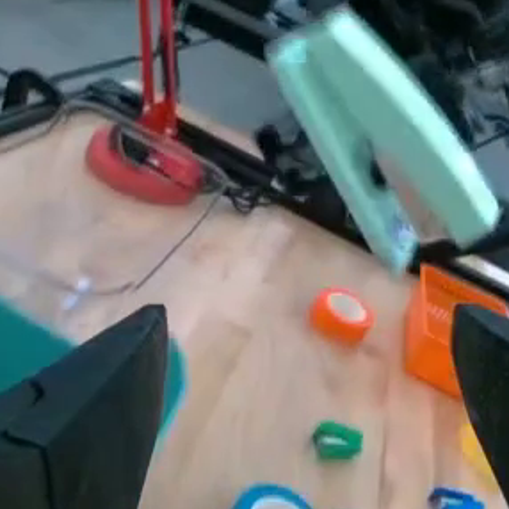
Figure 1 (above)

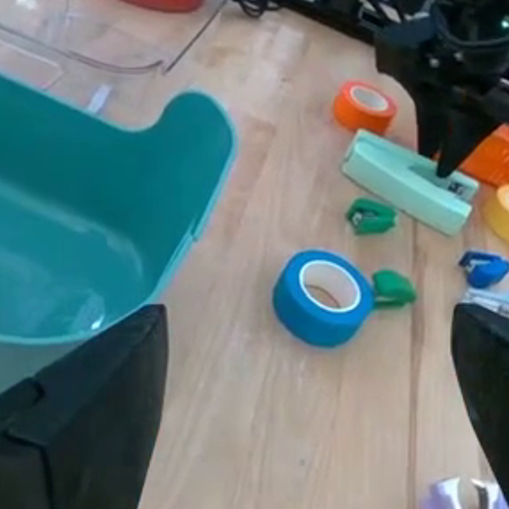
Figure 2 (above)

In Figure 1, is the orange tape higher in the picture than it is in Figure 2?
No
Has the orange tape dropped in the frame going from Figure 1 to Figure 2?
No
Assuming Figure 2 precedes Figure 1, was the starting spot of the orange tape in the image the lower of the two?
No
